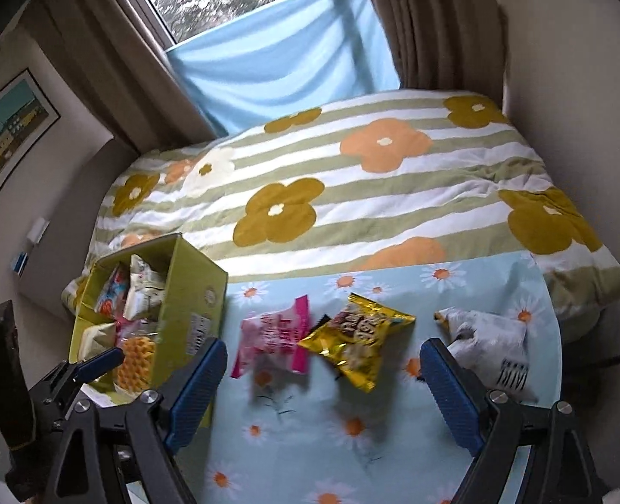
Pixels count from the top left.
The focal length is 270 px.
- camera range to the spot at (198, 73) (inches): 45
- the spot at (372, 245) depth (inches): 23
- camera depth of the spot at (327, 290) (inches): 14
